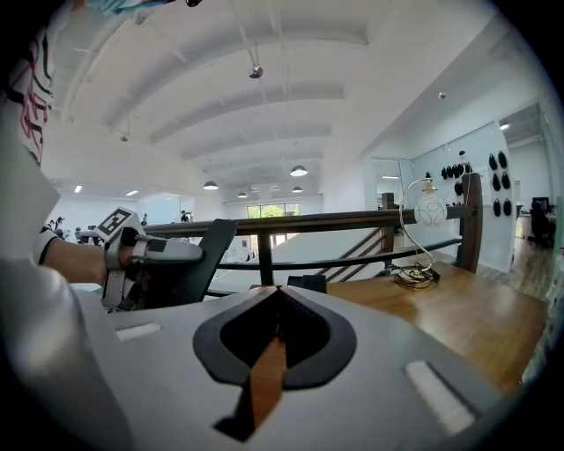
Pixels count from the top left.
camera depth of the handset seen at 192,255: 0.16 meters
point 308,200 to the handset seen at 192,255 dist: 6.26 meters
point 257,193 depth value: 6.15 meters
